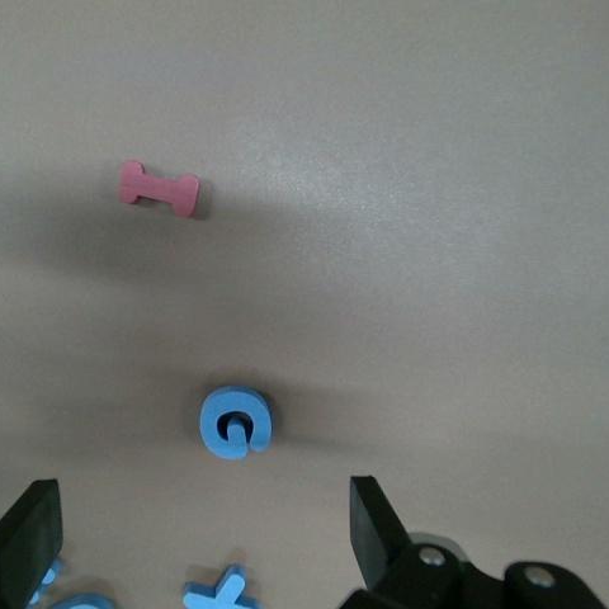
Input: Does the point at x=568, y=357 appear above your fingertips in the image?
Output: Yes.
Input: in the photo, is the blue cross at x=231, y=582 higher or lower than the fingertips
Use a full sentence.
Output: The blue cross at x=231, y=582 is lower in the photo.
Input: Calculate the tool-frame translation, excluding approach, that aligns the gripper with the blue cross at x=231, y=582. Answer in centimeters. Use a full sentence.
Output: The alignment correction needed for the blue cross at x=231, y=582 in gripper coordinates is 0.8 centimeters to the right and 7.7 centimeters down.
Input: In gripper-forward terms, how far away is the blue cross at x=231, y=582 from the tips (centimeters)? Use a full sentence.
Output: The remaining forward travel before the fingers are even with the blue cross at x=231, y=582 is 5.6 centimeters.
